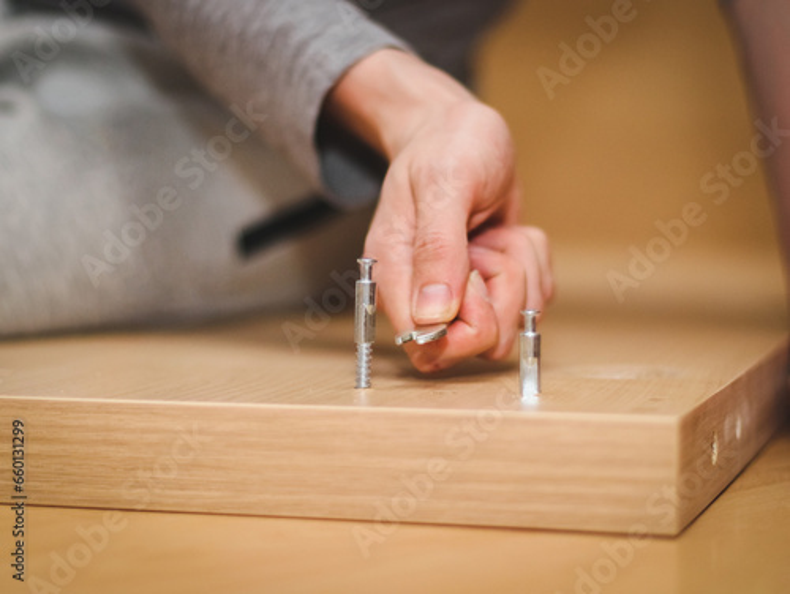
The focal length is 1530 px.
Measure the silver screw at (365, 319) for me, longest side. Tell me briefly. Maybe 4.4 cm.
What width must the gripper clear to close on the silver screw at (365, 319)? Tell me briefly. 0.7 cm, roughly.
